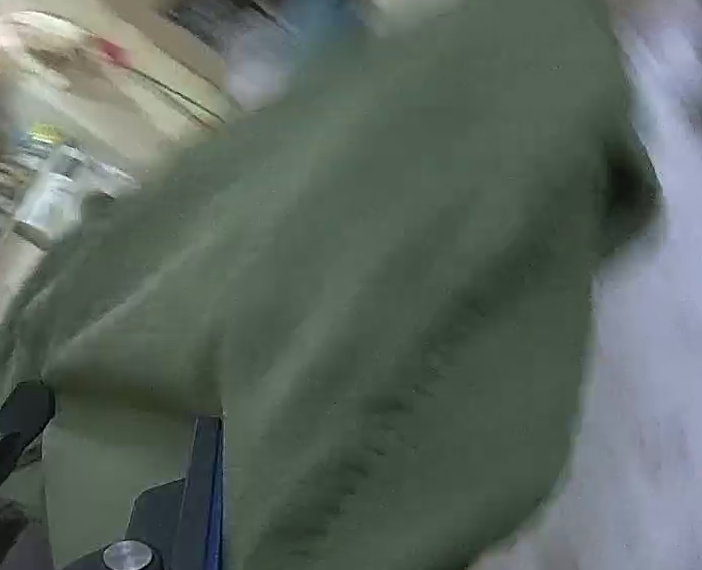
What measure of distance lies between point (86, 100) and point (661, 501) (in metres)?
3.295

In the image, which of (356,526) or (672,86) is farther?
(672,86)

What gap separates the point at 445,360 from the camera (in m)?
0.109

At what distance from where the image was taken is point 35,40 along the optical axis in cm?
273.4

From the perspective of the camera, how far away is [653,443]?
1.474 ft

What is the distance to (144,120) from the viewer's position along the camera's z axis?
128.53 inches

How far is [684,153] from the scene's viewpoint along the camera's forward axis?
0.566 m

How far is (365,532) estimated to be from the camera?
0.302 ft

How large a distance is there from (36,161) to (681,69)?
120.04 inches

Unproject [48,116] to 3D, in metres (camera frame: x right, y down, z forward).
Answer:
(-1.560, -0.894, 2.917)

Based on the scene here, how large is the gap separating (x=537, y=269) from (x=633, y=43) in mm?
744

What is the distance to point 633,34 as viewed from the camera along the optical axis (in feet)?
2.347

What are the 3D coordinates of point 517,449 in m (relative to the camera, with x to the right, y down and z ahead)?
(0.029, 0.028, 0.102)

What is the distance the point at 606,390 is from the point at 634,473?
8.4 cm

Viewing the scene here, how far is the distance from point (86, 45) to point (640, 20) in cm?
294.3

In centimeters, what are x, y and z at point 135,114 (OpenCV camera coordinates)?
(-117.6, -95.4, 323.4)

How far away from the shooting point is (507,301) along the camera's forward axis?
114mm

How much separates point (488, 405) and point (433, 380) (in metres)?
0.011

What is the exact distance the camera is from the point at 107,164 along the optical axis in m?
3.063
